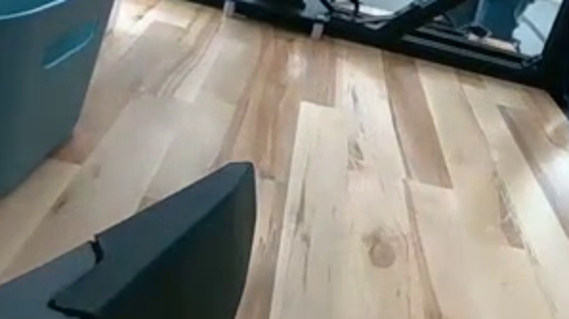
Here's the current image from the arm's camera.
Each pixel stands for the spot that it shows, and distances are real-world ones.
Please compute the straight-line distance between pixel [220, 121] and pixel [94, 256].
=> Approx. 47.5 centimetres.
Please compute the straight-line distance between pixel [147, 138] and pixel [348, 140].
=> Approx. 17.8 centimetres.
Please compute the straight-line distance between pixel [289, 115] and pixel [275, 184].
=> Approx. 12.3 centimetres.
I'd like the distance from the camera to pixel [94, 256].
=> Approx. 7.7 centimetres.
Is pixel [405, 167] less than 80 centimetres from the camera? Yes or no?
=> Yes.
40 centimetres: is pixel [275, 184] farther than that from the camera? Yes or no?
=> Yes.
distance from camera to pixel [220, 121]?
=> Approx. 54.9 centimetres.
